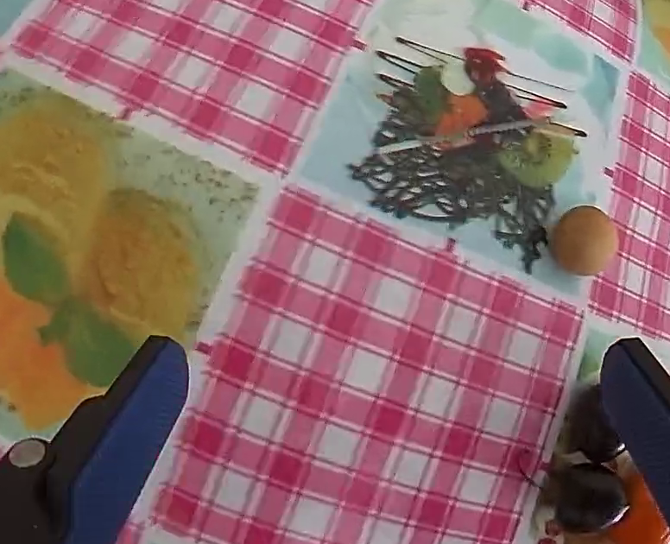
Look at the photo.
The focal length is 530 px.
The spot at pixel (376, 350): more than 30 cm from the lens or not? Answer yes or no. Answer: no
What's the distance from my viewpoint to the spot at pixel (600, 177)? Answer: roughly 20.3 cm
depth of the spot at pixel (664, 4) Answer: roughly 23.3 cm
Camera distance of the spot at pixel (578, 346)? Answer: roughly 18.9 cm
